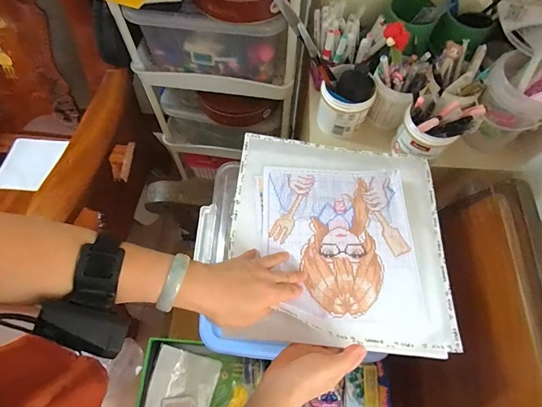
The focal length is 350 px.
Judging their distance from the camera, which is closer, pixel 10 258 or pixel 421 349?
pixel 10 258

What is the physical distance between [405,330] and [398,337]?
0.55 inches

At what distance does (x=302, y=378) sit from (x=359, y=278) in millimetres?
153

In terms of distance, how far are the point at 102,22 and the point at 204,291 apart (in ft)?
2.002

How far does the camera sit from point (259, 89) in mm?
789

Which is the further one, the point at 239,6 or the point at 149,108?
the point at 149,108

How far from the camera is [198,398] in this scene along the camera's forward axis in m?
0.742

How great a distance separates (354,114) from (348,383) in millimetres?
527

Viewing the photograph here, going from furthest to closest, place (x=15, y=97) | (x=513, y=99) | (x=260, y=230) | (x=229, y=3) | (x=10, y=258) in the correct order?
(x=15, y=97)
(x=229, y=3)
(x=513, y=99)
(x=260, y=230)
(x=10, y=258)

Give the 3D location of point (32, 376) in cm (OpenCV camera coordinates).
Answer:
(-34.3, 24.8, 50.4)

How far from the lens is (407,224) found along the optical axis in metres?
0.504

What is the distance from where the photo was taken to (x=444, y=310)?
0.457m

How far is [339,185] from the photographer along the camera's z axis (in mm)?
529

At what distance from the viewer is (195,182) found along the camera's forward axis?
71.7cm

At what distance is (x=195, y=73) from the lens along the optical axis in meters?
0.787

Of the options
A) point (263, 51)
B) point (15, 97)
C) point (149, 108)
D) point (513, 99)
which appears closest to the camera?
point (513, 99)

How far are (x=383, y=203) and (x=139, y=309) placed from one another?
3.157 ft

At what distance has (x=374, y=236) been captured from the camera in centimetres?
48.9

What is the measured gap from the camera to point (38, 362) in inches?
20.95

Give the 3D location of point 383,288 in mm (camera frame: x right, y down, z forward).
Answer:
(147, 111, 459)

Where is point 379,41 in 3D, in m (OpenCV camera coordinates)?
(0.201, -0.298, 0.647)

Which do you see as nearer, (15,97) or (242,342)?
(242,342)

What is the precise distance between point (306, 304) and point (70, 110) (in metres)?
0.982
